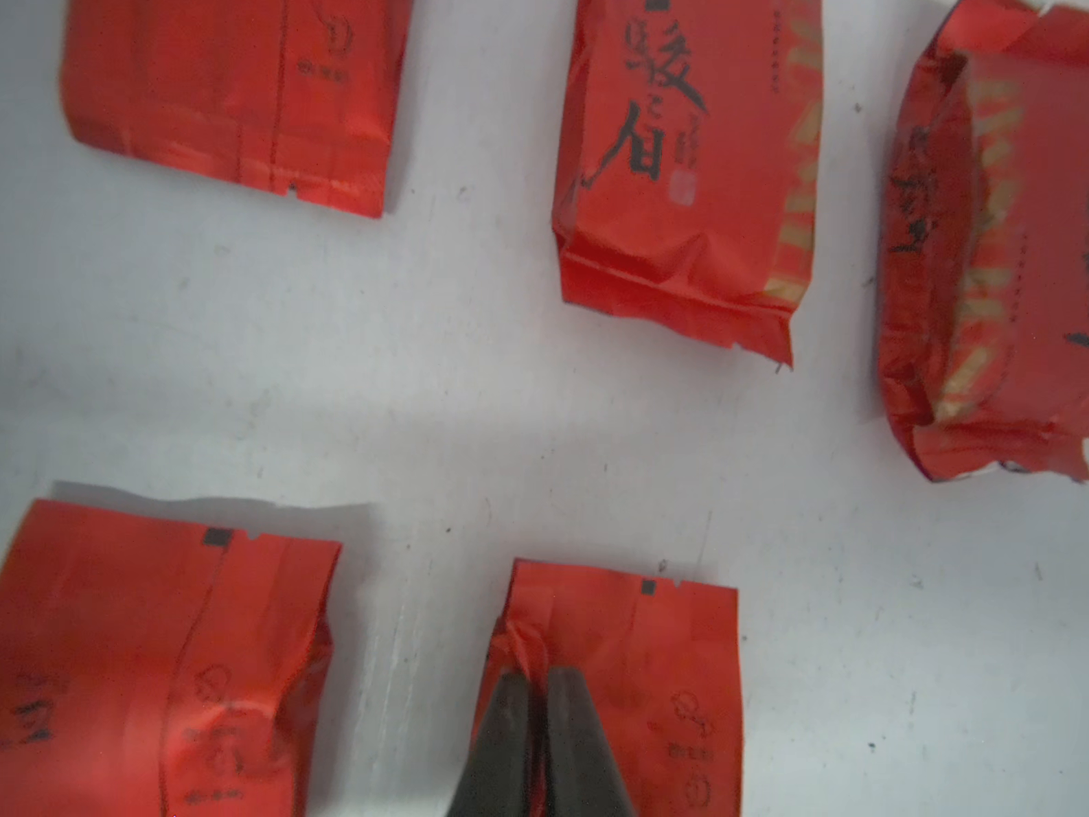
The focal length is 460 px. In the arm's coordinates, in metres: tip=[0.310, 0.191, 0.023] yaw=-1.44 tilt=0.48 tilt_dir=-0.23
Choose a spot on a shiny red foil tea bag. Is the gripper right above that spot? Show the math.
Shiny red foil tea bag: pixel (639, 671)
Going straight down, the gripper lands at: (515, 682)
Error right in the image ≈ 0.024 m
Error up in the image ≈ 0.003 m
Image right, in the arm's axes = (cos(yaw), sin(yaw)) = (cos(-1.44), sin(-1.44)) = (0.130, -0.991)
Image up, in the arm's axes = (-sin(yaw), cos(yaw)) = (0.991, 0.130)
Move = error right × image right + error up × image up = 0.024 × (0.130, -0.991) + 0.003 × (0.991, 0.130) = (0.006, -0.023) m
New position = tip + move = (0.310, 0.191) + (0.006, -0.023) = (0.316, 0.168) m
Length of the move = √(0.006² + (-0.023)²) = 0.024 m
Lined up (within 0.02 m)? 0.024 ≥ 0.02, so no
